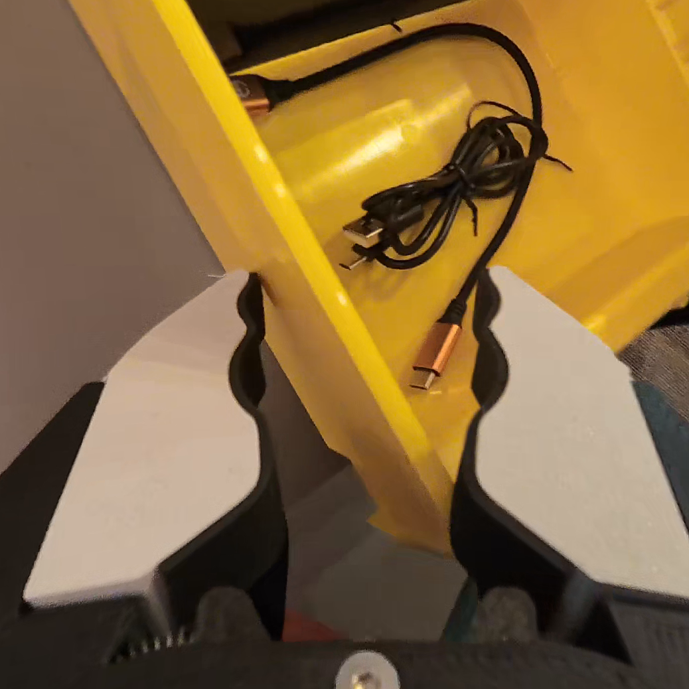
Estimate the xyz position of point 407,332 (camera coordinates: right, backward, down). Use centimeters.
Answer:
(2.5, -20.2, -0.6)

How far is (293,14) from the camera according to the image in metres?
0.169

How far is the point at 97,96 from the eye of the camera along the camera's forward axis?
17.6cm

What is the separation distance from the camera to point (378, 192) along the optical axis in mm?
203

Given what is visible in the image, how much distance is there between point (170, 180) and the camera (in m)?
0.181

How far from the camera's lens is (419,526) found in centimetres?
13.3

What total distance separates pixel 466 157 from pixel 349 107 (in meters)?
0.051

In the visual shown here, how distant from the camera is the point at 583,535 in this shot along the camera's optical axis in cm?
6.6

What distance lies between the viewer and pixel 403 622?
0.193 m

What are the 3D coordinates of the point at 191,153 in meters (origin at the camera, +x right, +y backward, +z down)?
(-0.037, -0.133, -0.048)

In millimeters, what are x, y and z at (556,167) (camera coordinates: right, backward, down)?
(98, -235, -82)

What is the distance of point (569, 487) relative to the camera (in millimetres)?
72

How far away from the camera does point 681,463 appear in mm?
74
